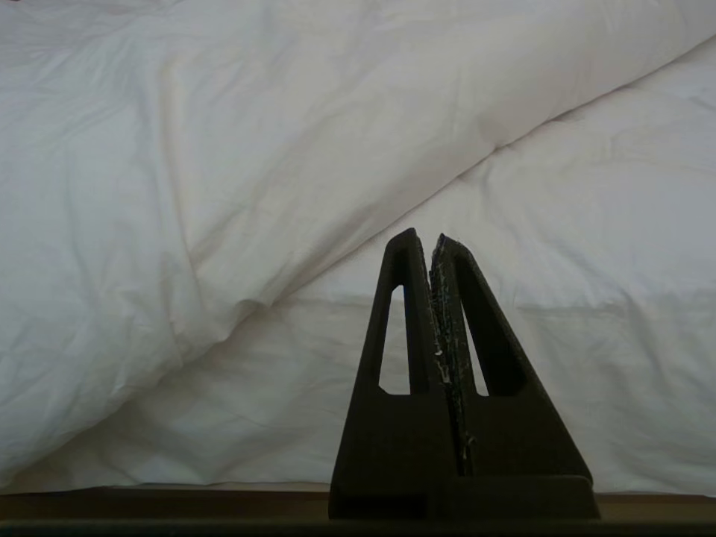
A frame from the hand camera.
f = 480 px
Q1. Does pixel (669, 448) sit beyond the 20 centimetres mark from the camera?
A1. yes

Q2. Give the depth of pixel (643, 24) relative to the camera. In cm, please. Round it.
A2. 53 centimetres.

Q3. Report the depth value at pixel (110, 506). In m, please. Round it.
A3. Its depth is about 0.47 metres.

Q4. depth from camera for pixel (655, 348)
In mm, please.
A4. Estimated at 339 millimetres.

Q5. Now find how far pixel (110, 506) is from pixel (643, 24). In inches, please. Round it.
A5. ~30 inches

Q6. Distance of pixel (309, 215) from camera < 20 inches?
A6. yes

